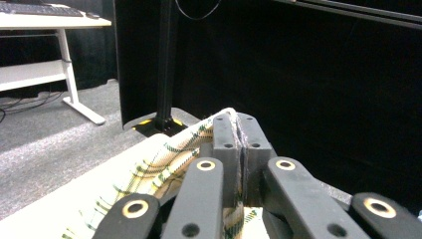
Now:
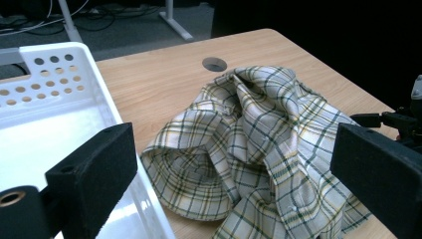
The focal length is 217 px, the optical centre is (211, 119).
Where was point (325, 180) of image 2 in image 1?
out of view
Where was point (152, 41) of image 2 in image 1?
[57, 132]
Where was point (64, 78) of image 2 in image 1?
out of view
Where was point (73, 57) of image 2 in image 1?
out of view
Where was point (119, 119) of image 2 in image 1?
out of view
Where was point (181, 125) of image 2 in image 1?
out of view
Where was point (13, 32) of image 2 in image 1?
out of view
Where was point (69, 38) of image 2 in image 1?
out of view
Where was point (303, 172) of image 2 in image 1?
out of view
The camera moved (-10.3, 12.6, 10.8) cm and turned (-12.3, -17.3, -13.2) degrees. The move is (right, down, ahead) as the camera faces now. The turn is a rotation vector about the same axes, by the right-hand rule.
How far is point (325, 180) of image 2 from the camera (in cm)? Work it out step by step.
Match in image 1: out of view, so can't triangulate
Depth by eye ≈ 16.4 cm
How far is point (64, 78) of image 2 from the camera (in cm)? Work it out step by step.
Match in image 1: out of view, so can't triangulate
Depth by eye ≈ 27.4 cm
